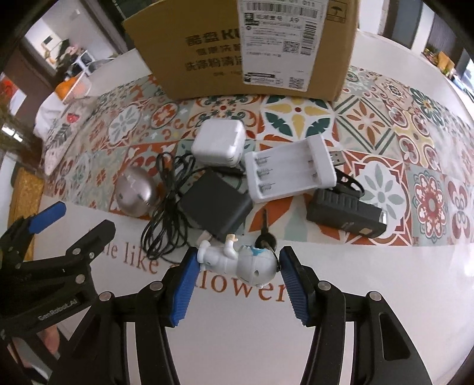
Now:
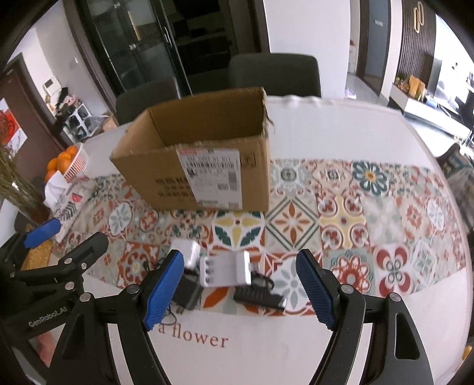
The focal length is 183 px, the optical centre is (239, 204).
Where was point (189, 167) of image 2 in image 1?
[250, 10]
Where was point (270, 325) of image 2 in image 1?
[355, 258]
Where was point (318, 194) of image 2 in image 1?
[386, 101]
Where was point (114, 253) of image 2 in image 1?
[110, 166]
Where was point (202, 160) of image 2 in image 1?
[272, 2]
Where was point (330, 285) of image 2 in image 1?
on the gripper
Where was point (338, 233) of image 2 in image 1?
[414, 147]
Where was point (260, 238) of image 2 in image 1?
[332, 131]
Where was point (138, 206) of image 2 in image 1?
[150, 104]
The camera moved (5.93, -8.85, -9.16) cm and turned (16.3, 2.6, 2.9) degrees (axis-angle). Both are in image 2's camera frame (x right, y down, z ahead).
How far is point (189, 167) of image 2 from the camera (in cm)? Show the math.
In image 1: (250, 10)
Lens distortion: too large to triangulate
Estimated depth ≈ 22.3 cm
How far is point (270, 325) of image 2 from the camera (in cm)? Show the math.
In image 1: (355, 258)
Lens distortion: too large to triangulate
Estimated depth ≈ 21.5 cm
